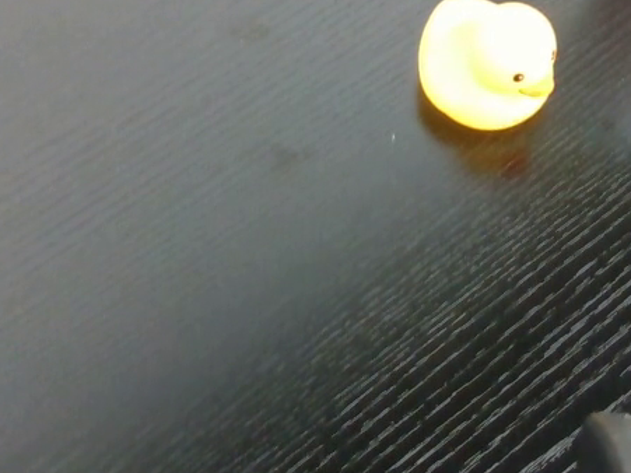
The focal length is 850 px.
point x=206, y=53 camera range ... 34 cm.
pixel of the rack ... No rack in this image.
measured depth of point x=112, y=58 ... 34 cm.
rubber duck (x, y) ... x=486, y=59
